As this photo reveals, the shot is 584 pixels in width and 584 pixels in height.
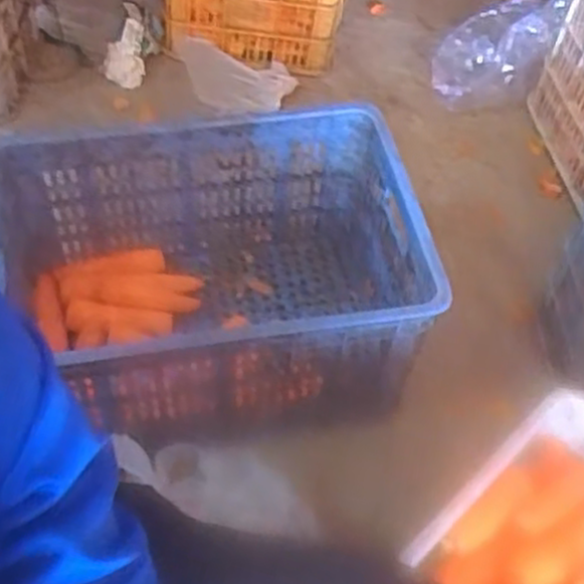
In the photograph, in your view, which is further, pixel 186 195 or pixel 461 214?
pixel 461 214

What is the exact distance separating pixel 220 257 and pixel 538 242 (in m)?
0.539

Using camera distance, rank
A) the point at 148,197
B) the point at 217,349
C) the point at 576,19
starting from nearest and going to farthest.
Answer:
1. the point at 217,349
2. the point at 148,197
3. the point at 576,19

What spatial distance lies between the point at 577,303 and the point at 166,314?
607mm

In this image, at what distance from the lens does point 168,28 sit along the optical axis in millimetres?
1565

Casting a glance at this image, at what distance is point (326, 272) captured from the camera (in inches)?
50.55

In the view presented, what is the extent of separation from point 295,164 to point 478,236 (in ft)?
1.406

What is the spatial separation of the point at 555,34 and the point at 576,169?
0.827 ft

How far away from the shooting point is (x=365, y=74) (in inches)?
66.60

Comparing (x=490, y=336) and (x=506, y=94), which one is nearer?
(x=490, y=336)

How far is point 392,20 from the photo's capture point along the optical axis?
71.41 inches

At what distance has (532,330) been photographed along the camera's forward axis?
1.226 metres

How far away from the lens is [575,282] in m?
1.190

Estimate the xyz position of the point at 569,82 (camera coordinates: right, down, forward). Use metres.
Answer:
(0.508, -0.383, 1.484)

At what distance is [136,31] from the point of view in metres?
1.559

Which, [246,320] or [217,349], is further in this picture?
[246,320]

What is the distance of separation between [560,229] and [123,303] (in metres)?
0.750

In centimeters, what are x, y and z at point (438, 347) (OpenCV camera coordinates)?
(23.3, 8.8, 126.5)

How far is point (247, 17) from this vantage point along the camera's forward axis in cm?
155.1

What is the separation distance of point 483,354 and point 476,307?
0.330 ft

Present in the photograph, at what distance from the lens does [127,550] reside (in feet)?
1.375

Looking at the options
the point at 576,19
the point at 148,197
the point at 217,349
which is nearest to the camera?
the point at 217,349

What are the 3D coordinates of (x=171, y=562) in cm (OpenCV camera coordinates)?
(-7.7, 17.2, 49.6)
